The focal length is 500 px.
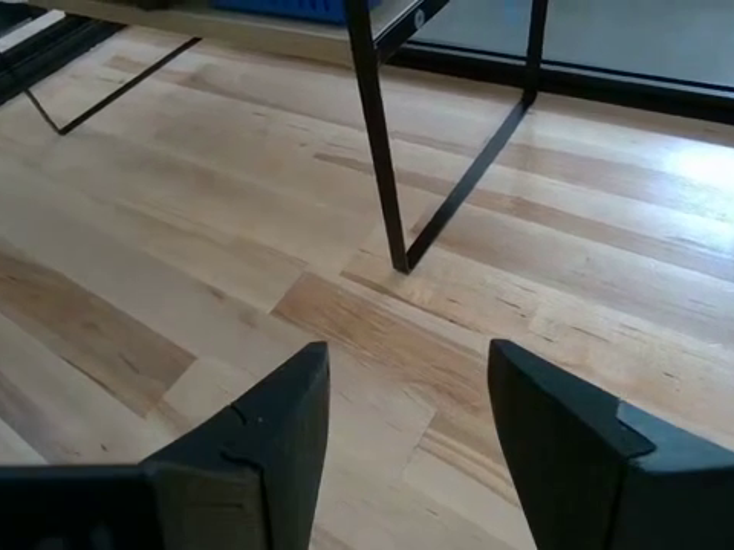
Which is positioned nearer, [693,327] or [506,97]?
[693,327]

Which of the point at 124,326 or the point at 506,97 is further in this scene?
the point at 506,97

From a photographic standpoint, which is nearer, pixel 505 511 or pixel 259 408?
pixel 259 408

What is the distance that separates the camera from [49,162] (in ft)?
1.503

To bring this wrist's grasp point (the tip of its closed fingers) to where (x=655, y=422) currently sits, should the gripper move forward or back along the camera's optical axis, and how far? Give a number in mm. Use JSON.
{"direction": "back", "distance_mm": 40}

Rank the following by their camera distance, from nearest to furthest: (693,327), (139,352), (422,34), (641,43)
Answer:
(693,327) < (139,352) < (641,43) < (422,34)

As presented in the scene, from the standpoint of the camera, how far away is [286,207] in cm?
36.3

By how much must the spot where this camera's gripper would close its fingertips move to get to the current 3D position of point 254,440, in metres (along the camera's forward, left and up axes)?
(-0.046, 0.025, -0.002)

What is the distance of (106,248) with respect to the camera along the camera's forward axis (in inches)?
14.47

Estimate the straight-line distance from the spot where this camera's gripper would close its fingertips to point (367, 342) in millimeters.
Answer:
171

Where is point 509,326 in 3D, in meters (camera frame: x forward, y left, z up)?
(0.272, -0.078, -0.028)

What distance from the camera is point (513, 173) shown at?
1.140 ft

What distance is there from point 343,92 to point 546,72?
174 millimetres

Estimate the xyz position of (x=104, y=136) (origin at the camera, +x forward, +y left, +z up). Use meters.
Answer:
(0.472, 0.250, 0.132)

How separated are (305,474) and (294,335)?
8.41 inches

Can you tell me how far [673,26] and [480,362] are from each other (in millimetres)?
357

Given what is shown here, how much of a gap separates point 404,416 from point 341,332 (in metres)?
0.063

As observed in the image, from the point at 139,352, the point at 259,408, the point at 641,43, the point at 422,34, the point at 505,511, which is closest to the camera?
the point at 259,408

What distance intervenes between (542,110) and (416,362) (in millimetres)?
241

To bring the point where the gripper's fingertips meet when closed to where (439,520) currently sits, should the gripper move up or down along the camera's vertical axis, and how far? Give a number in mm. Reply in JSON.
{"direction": "down", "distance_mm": 89}

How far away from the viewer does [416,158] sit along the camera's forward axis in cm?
37.5

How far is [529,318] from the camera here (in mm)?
273

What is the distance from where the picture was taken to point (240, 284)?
0.322 metres

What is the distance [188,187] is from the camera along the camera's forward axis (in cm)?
39.9

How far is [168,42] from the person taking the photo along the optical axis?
1.918 feet

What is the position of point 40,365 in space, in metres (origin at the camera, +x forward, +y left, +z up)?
(0.307, 0.203, -0.057)
